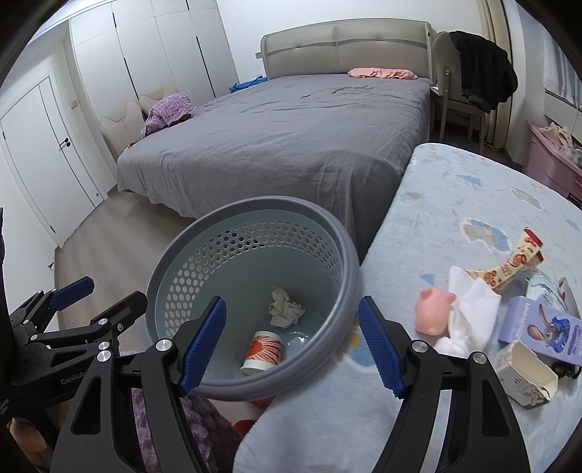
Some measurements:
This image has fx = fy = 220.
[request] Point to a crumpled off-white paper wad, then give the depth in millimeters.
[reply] (285,309), 428 mm
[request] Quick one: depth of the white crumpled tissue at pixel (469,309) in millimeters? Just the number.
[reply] 140
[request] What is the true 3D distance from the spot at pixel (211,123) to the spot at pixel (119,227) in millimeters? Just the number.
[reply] 1261
